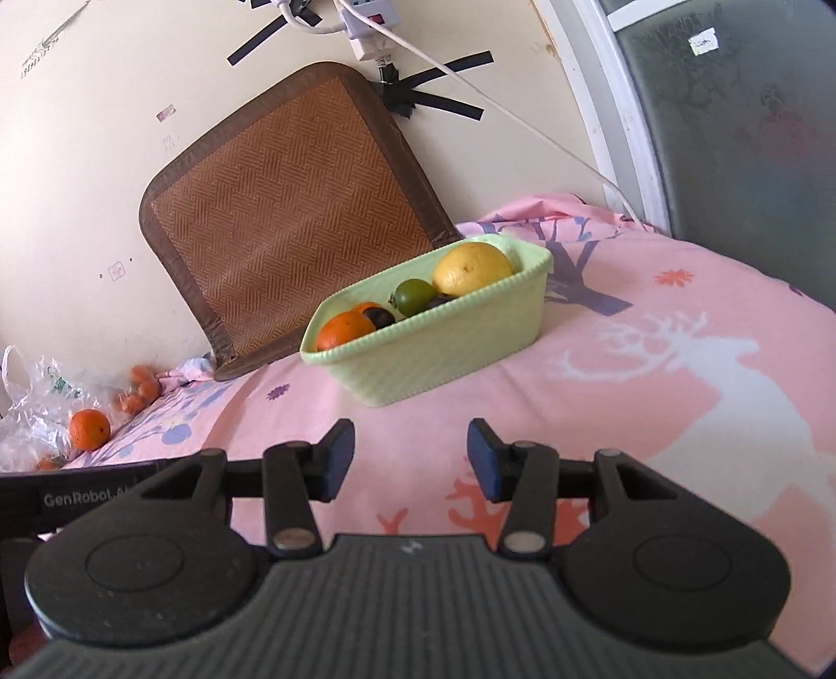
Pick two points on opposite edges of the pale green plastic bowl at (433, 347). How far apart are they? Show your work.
Real span ≈ 14.4 cm
Edges: (320, 365), (548, 272)
Apparent span = √((548 − 320)² + (365 − 272)²) = 246 px
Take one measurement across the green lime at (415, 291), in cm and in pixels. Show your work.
Real span ≈ 2.9 cm
Edges: (398, 311), (426, 281)
Apparent span = √((426 − 398)² + (311 − 281)²) = 41 px
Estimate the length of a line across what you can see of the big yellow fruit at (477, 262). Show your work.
Real span ≈ 5.6 cm
Edges: (432, 282), (502, 252)
Apparent span = √((502 − 432)² + (282 − 252)²) = 76 px
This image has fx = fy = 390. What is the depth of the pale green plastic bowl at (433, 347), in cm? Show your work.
Depth = focal length × real span ÷ apparent span = 390 × 14.4 ÷ 246 = 22.8 cm
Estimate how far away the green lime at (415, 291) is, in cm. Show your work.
Depth = focal length × real span ÷ apparent span = 390 × 2.9 ÷ 41 = 27.6 cm
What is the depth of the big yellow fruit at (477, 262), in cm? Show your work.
Depth = focal length × real span ÷ apparent span = 390 × 5.6 ÷ 76 = 28.7 cm
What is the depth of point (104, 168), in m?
0.43
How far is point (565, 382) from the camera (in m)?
0.20
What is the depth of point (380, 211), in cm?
47.3
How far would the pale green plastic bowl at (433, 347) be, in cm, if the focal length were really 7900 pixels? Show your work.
Depth = focal length × real span ÷ apparent span = 7900 × 14.4 ÷ 246 = 462.4 cm
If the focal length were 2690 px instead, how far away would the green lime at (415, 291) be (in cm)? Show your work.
Depth = focal length × real span ÷ apparent span = 2690 × 2.9 ÷ 41 = 190.3 cm
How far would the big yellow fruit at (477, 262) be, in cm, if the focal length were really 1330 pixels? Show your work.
Depth = focal length × real span ÷ apparent span = 1330 × 5.6 ÷ 76 = 98.0 cm
